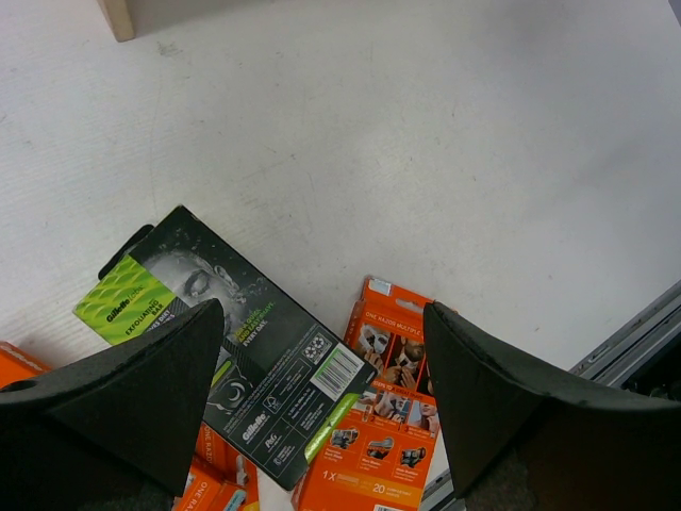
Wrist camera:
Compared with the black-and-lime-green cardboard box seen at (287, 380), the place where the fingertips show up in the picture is higher.
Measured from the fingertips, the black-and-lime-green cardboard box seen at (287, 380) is 6 inches away.
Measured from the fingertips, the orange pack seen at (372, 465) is 9 inches away.
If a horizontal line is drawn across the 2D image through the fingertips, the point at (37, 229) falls above it.
